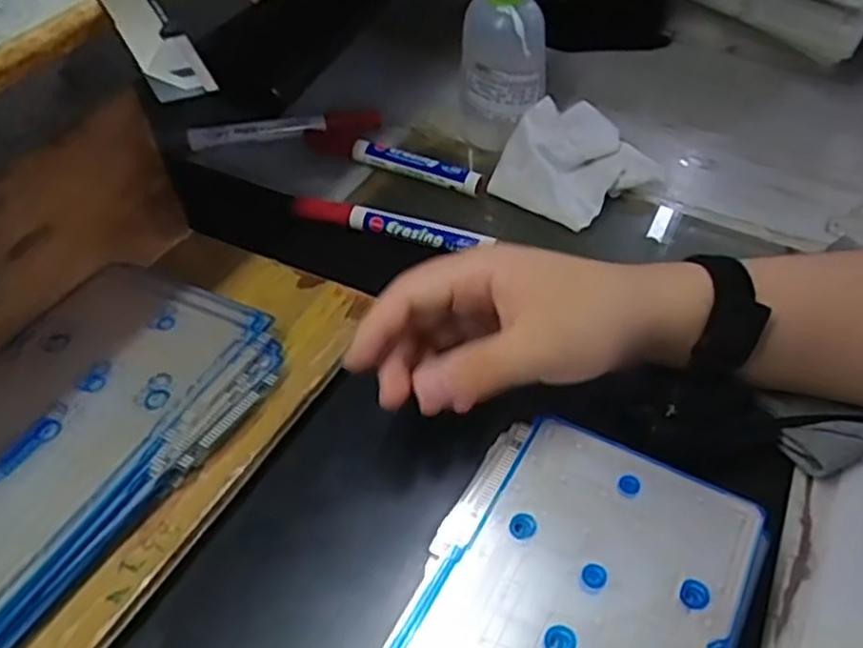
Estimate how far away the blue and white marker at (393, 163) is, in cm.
52.6
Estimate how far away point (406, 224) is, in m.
0.47
